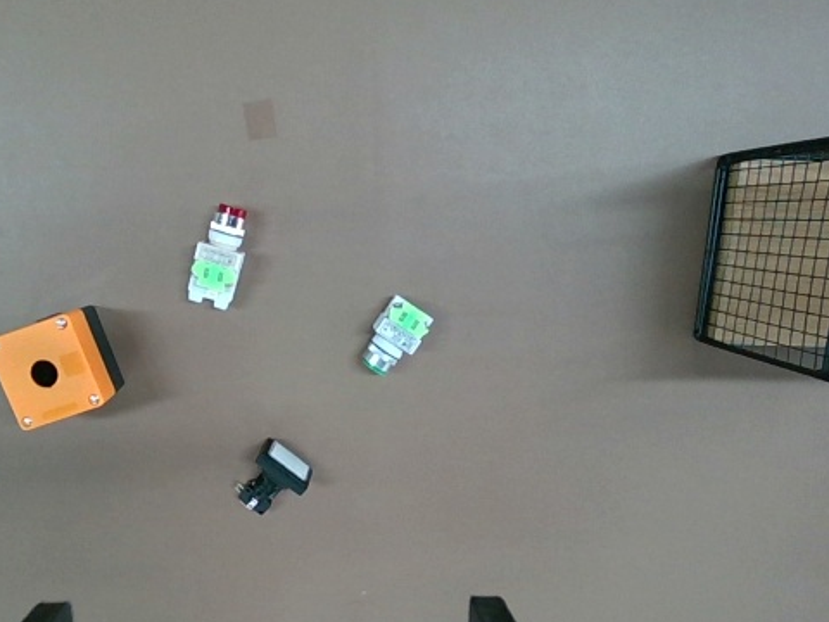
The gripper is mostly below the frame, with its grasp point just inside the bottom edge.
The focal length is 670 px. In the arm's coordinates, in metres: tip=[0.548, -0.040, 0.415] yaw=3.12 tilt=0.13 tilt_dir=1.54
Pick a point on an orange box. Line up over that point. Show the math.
Orange box: at (57, 370)
Spot straight below the gripper: (305, 326)
Offset right in the picture ≈ -0.194 m
Offset up in the picture ≈ -0.020 m
Picture right, in the arm's axes = (cos(yaw), sin(yaw)) = (cos(3.12), sin(3.12)) = (-1.000, 0.022)
Picture up, in the arm's axes = (-sin(yaw), cos(yaw)) = (-0.022, -1.000)
Move = offset right * picture right + offset up * picture up = -0.194 * (-1.000, 0.022) + (-0.020) * (-0.022, -1.000) = (0.194, 0.016) m
Target = tip + move = (0.548, -0.040) + (0.194, 0.016) = (0.742, -0.024) m
Distance to move = sqrt(0.194^2 + 0.016^2) = 0.195 m
Already lined up (within 0.02 m)? 0.195 >= 0.02, so no
